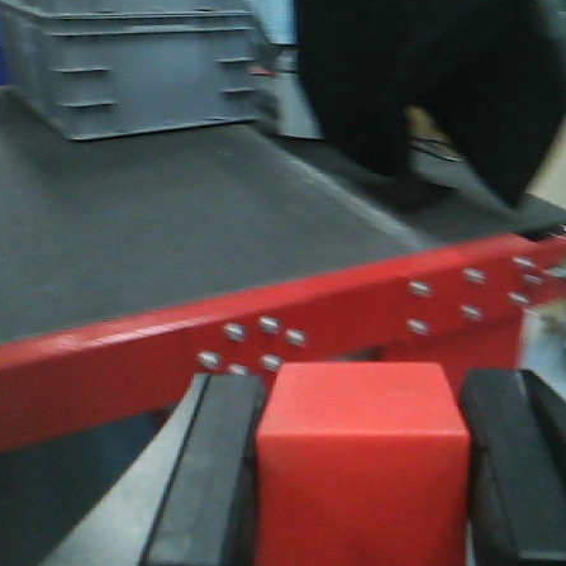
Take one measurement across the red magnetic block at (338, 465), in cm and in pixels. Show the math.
Actual size ≈ 3.1 cm
Edges: (258, 465), (467, 465)
Size in the image = 467 - 258 = 209 px
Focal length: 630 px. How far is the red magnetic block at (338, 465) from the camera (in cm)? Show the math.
Depth = focal length · actual size / size in the image = 630 · 3.1 / 209 = 9.3 cm
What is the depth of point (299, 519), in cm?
9.6
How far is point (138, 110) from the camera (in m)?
1.31
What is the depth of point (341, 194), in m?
1.05
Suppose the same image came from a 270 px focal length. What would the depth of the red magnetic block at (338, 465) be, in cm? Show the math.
Depth = focal length · actual size / size in the image = 270 · 3.1 / 209 = 4.0 cm
